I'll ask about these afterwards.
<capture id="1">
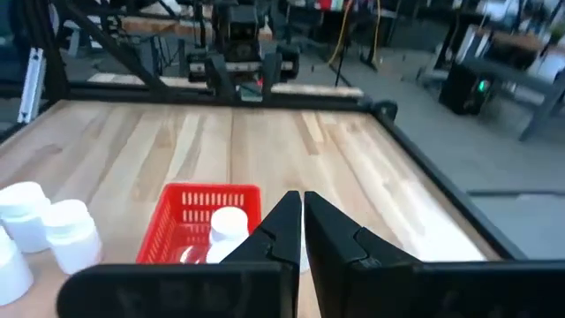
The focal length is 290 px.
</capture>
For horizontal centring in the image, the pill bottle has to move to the right.
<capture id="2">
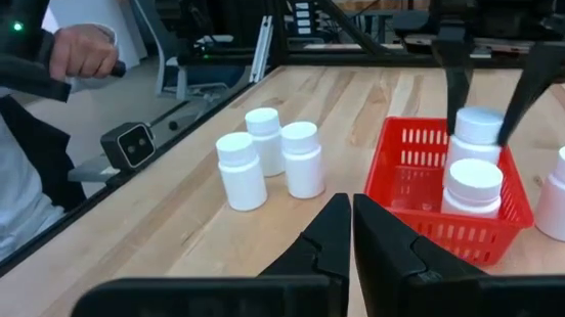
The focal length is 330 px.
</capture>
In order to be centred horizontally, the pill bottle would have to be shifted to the left.
